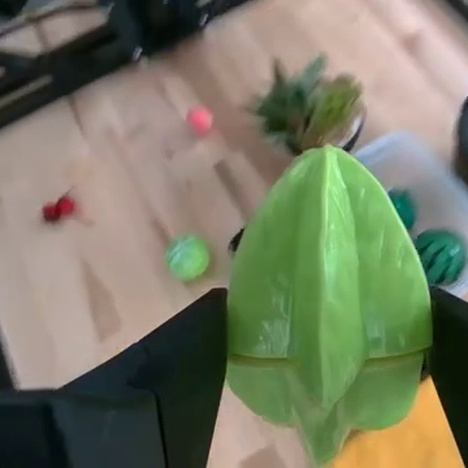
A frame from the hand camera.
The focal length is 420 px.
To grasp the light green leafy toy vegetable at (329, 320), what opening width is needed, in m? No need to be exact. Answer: My estimate is 0.05m.
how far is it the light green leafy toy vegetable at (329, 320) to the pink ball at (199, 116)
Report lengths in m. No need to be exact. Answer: Close to 0.51m.
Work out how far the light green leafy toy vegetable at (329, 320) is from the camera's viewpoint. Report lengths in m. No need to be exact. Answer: The depth is 0.09m.
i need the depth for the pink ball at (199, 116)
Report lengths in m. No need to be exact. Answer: Depth: 0.55m.
